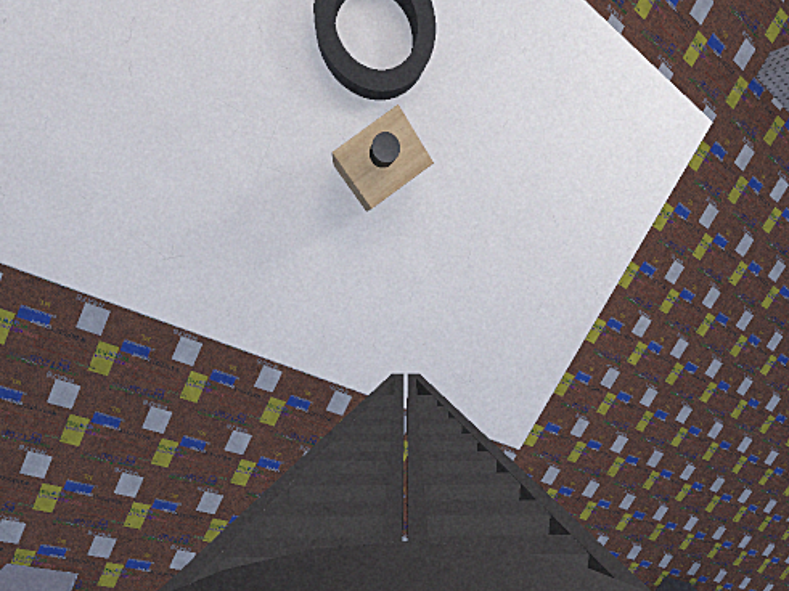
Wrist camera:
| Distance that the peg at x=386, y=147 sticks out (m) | 0.03 |
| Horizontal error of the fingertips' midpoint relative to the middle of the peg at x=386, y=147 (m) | 0.12 |
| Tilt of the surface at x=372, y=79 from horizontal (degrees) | 1 |
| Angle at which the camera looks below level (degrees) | 75 |
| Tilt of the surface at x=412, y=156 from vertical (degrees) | 90 |
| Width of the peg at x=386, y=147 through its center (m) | 0.02 |
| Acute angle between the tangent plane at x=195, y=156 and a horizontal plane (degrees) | 0 |
